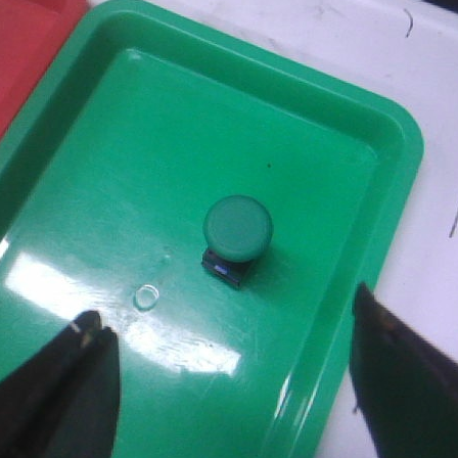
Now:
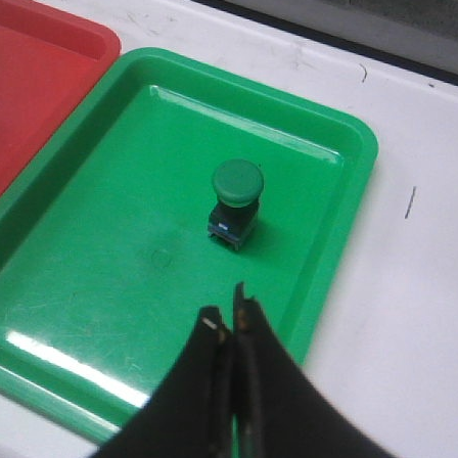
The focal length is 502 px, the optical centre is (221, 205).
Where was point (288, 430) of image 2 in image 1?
on the gripper
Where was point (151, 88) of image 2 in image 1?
[130, 53]
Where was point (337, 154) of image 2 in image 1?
[371, 150]
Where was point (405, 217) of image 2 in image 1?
[449, 235]
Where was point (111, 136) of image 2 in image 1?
[82, 125]
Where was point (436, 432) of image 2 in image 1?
out of view
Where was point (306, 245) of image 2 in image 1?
[324, 278]
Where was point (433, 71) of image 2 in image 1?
out of view
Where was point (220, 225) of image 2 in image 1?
[217, 267]
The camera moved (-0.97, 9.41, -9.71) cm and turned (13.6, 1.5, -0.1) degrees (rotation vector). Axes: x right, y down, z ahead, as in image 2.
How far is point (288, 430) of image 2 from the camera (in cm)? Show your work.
In image 1: it moves with the camera, so can't triangulate
Estimated depth ≈ 6.7 cm
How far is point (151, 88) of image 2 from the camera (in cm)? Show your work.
In image 1: (130, 53)
Lens distortion: small
Corrected for the turn = (130, 53) rotated by (-13.6, -1.5, 0.1) degrees = (121, 176)
Disparity in y = 176 - 88 = 88 px
Pixels from centre = 176 - 205 = -29 px
Depth = (focal length * move down - pixels from centre * move ahead) / disparity = (502 * 9.41 - (-29) * (-9.71)) / 88 = (4723.82 - 281.59) / 88 = 4442.23 / 88 = 50.5 cm
